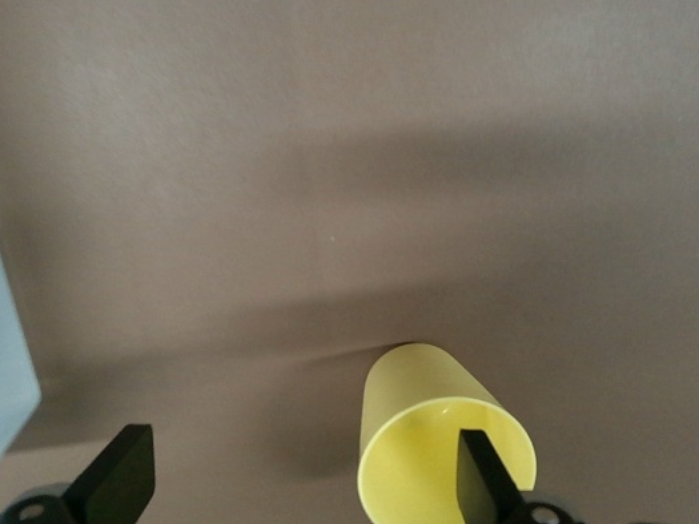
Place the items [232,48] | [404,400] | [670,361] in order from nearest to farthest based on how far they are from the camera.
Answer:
[404,400], [232,48], [670,361]

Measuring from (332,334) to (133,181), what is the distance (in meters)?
0.129

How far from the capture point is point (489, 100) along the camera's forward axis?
0.259 metres

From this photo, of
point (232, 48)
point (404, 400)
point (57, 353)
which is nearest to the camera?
point (404, 400)

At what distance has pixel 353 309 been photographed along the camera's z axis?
0.279 metres

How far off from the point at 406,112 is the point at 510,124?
0.054 m

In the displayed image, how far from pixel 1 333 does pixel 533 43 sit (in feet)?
0.976

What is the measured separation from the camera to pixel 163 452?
0.950 feet

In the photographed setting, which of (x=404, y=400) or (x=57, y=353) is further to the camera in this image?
(x=57, y=353)

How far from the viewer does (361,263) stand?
0.274 meters

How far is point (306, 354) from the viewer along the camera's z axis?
0.283 meters

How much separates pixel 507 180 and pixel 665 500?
9.28 inches

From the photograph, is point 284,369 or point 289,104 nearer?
point 289,104

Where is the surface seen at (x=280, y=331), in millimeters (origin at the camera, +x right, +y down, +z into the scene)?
(-37, 38, 278)

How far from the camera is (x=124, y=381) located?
0.277 meters

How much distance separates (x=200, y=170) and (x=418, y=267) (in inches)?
4.84

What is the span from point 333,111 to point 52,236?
0.506ft

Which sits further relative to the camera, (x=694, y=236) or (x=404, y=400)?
(x=694, y=236)

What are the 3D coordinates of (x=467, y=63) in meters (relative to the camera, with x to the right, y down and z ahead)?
(0.058, -0.098, 0.253)

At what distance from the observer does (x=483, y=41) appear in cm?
25.2

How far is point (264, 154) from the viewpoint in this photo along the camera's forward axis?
256mm

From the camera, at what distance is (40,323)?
0.872ft

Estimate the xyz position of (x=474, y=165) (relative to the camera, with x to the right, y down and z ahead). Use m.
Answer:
(0.064, -0.050, 0.266)
